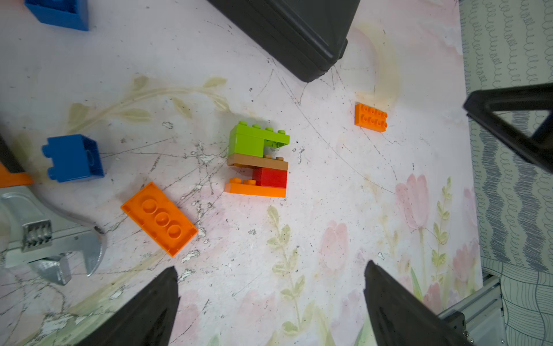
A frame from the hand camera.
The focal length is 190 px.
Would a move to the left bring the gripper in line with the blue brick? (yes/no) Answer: Yes
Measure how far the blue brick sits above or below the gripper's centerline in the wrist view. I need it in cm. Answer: Approximately 2.9 cm up.
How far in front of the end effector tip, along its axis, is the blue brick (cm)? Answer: Looks like 7.0 cm.
